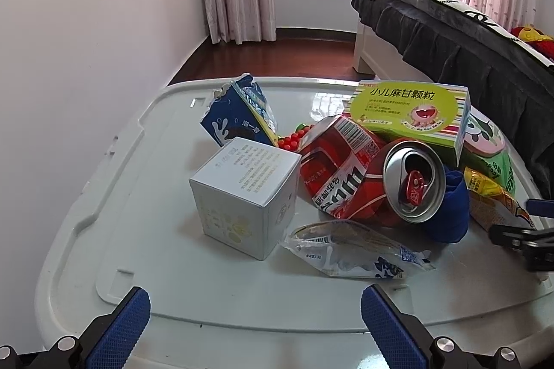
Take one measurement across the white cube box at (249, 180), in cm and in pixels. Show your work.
Real size ~ 8.4 cm
Opposite edges: (221, 242), (266, 144)
Size in pixels = sqrt((266 - 221)**2 + (242 - 144)**2) = 108 px
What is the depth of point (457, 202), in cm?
15.2
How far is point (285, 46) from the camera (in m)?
1.557
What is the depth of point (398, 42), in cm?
65.6
